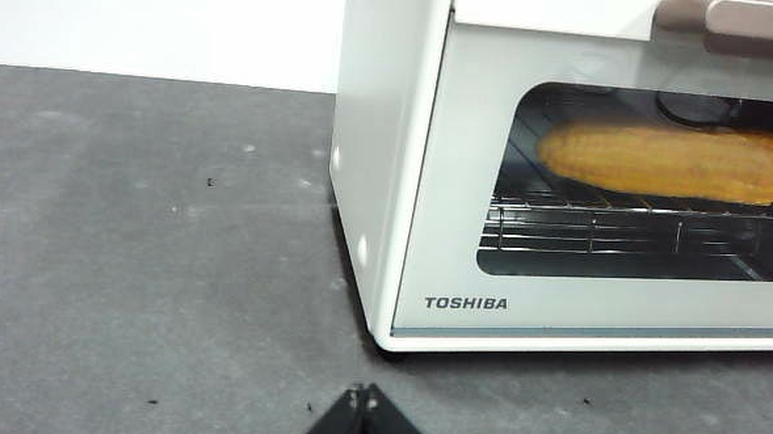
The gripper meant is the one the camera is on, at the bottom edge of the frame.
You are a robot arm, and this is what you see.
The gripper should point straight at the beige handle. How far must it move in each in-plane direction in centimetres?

Needs 11.7 cm right and 8.2 cm up to point at the beige handle.

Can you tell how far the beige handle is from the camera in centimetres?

It's 19.0 cm away.

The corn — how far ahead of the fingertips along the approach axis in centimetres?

15.2 cm.

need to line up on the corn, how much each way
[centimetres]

11.4 cm right and 3.2 cm up to line up with the corn.

